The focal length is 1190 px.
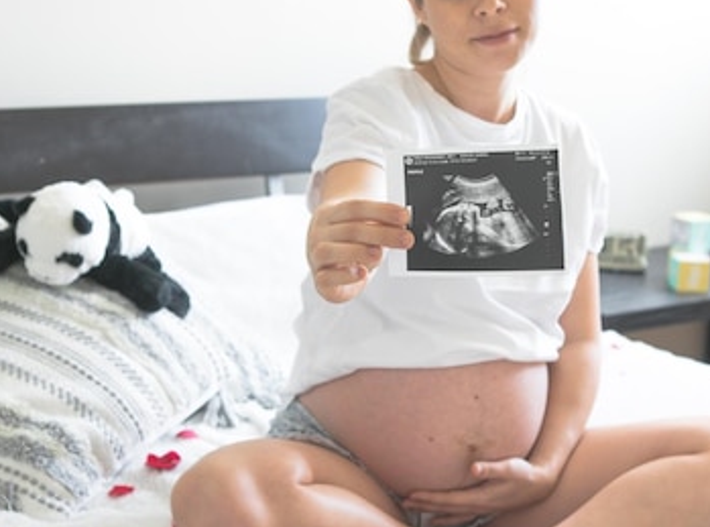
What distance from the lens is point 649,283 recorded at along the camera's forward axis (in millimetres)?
2376

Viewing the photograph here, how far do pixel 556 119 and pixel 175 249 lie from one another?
24.8 inches

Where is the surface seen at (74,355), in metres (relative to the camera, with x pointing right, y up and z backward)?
(-0.33, -0.11, -1.42)

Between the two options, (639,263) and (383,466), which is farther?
(639,263)

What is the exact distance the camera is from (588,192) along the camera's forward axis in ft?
4.65

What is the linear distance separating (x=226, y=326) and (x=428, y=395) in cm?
47

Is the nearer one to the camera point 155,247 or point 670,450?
point 670,450

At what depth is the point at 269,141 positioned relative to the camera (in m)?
2.11

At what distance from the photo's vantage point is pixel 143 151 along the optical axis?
1987 millimetres

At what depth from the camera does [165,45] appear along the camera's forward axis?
208 centimetres

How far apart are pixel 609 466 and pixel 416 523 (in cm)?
22

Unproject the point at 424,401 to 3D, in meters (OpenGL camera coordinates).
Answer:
(0.07, -0.15, -1.25)

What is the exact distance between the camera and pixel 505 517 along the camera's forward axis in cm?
130

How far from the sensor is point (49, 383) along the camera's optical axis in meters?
1.39

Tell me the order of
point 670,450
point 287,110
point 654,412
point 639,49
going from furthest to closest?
point 639,49
point 287,110
point 654,412
point 670,450

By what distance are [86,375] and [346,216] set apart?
502 millimetres

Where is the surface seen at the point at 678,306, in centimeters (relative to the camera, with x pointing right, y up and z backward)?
(61, -8, -221)

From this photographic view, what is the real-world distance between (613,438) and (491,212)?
1.17ft

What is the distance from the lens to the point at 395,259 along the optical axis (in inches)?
43.6

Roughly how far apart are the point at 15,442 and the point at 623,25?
1.79 m

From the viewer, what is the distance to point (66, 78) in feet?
6.54

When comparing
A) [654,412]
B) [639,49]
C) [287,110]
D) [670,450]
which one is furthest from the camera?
[639,49]
